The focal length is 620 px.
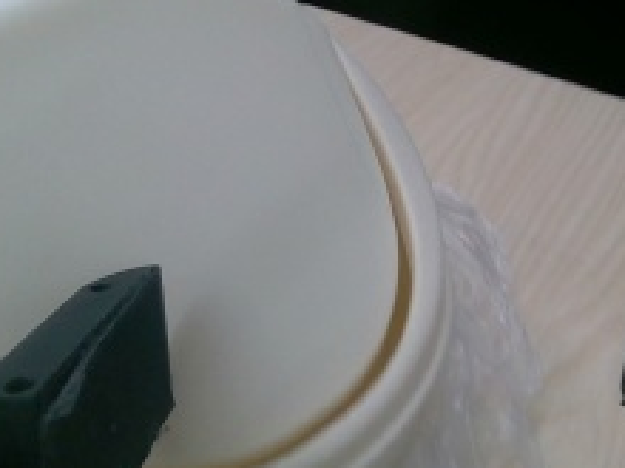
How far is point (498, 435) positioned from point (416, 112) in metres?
0.243

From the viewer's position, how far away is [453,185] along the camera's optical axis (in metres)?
0.368

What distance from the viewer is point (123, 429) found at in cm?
7.8

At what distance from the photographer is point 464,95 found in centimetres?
43.9

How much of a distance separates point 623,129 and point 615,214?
8.8 cm

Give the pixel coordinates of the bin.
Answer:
(117,205)

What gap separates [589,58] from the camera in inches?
25.83

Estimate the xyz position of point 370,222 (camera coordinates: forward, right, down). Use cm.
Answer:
(13.7, 1.3, -0.2)

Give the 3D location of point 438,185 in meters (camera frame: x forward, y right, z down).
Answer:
(0.366, 0.076, -0.029)

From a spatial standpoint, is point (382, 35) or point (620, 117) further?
point (382, 35)

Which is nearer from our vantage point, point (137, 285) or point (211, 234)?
point (137, 285)

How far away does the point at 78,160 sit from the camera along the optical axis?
9.9 centimetres

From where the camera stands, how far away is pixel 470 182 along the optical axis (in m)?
0.369

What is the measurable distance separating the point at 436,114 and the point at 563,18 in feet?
1.078

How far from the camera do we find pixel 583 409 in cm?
25.9

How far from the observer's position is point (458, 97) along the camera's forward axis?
435 millimetres

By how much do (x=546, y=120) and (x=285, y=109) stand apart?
0.327 meters

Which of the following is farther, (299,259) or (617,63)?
(617,63)
